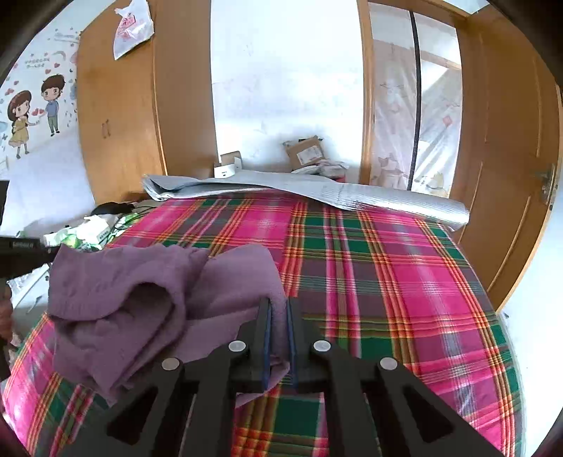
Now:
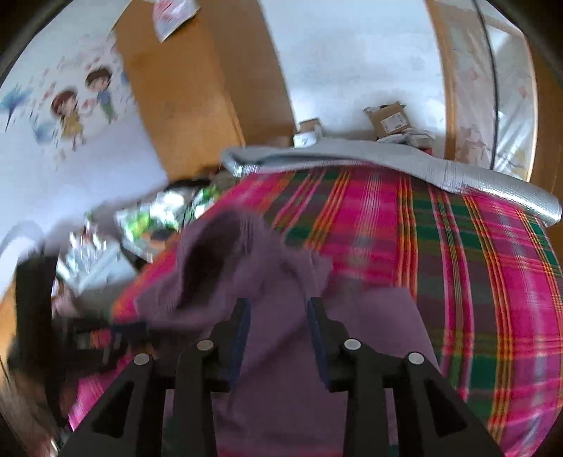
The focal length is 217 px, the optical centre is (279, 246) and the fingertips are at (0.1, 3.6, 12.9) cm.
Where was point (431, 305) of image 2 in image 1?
[312, 297]
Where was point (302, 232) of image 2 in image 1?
[202, 246]
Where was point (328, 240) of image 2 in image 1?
[223, 250]
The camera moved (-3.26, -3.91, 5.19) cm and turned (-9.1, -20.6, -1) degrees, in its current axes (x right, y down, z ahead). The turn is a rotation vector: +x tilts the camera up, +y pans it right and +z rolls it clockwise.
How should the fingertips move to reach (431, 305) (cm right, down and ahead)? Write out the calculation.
Same point in image 1: (312, 297)
Lens distortion: too large to triangulate
Depth by eye ≈ 18.6 cm
Right of the camera ≈ 16.5 cm
Down from the camera ≈ 6.4 cm
From the fingertips = (right, down, depth) - fingertips = (16.5, 6.4, 18.6) - (0.1, 3.6, 12.9) = (16.4, 2.8, 5.7) cm
Would the fingertips close on that exact spot? no
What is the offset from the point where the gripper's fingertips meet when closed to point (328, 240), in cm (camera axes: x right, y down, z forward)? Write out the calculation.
Same point in image 1: (223, 250)
Lens distortion: too large to triangulate
Depth by eye ≈ 30.5 cm
Right of the camera ≈ 7.1 cm
Down from the camera ≈ -0.9 cm
From the fingertips = (right, down, depth) - fingertips = (7.1, -0.9, 30.5) - (0.1, 3.6, 12.9) = (7.0, -4.5, 17.6) cm
Would the fingertips close on that exact spot? no
